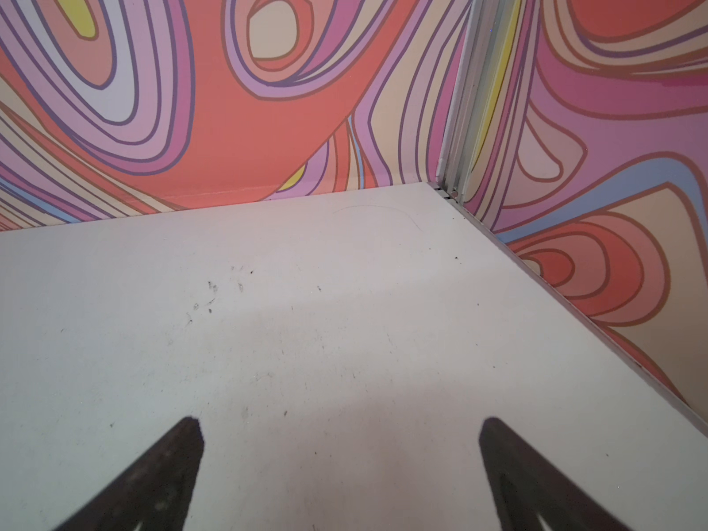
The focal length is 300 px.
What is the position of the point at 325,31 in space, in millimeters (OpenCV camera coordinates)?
(-35, -265, 360)

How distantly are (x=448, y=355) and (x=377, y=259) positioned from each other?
121 mm

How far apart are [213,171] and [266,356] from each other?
0.29 m

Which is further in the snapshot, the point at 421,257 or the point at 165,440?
the point at 421,257

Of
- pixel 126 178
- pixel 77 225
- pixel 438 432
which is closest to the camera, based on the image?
pixel 438 432

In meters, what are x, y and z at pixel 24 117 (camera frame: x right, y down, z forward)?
(-0.371, -0.156, 0.318)

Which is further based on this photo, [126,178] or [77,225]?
[126,178]

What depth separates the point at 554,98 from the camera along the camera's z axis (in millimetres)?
299

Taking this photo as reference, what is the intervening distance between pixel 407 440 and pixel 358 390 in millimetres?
41

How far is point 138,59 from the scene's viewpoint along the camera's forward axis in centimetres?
32.3

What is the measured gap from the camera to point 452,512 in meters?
0.16

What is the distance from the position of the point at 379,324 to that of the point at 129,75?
379mm

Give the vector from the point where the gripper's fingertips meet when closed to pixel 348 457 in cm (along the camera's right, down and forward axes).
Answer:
(0.0, 5.4, 7.9)

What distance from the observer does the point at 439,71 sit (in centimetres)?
42.0

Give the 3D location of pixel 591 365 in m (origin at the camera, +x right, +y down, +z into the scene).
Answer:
(0.180, 0.071, 0.234)

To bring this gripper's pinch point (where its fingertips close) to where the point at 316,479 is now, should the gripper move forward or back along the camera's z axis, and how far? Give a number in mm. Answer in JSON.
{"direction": "forward", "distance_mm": 69}

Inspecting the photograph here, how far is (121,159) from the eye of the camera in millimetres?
367

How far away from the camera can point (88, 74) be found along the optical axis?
12.46 inches

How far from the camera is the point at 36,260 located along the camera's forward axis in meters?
0.29

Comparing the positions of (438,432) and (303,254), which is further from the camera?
(303,254)

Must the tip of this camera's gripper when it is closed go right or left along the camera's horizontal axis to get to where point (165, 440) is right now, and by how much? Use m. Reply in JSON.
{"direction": "left", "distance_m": 0.048}

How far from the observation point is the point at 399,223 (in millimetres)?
379

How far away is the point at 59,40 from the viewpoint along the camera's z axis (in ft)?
0.97

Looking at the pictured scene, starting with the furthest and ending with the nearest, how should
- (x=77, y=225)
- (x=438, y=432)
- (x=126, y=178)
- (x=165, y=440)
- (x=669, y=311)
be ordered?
1. (x=126, y=178)
2. (x=77, y=225)
3. (x=669, y=311)
4. (x=438, y=432)
5. (x=165, y=440)

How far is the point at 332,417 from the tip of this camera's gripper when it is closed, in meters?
0.10

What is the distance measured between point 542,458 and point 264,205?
1.253ft

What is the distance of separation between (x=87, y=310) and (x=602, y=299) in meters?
0.46
